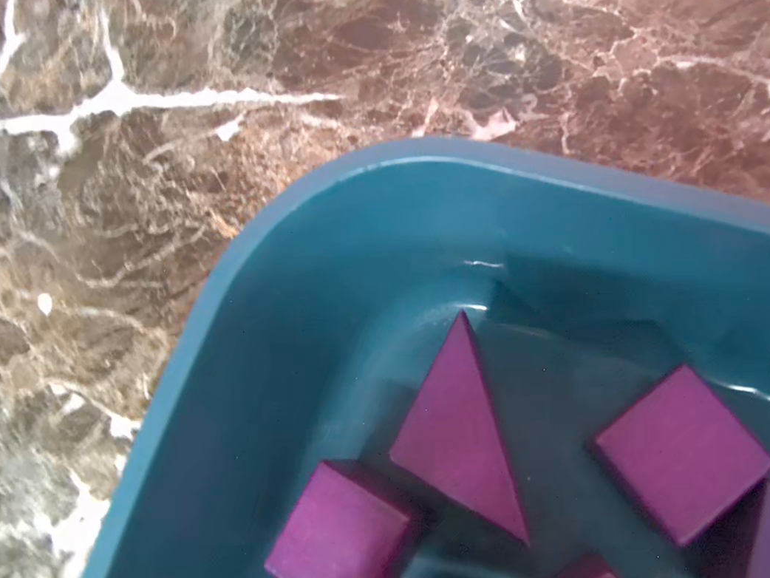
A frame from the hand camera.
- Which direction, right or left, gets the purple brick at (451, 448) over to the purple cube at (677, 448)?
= right
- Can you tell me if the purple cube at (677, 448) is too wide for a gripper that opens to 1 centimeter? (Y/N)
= Y
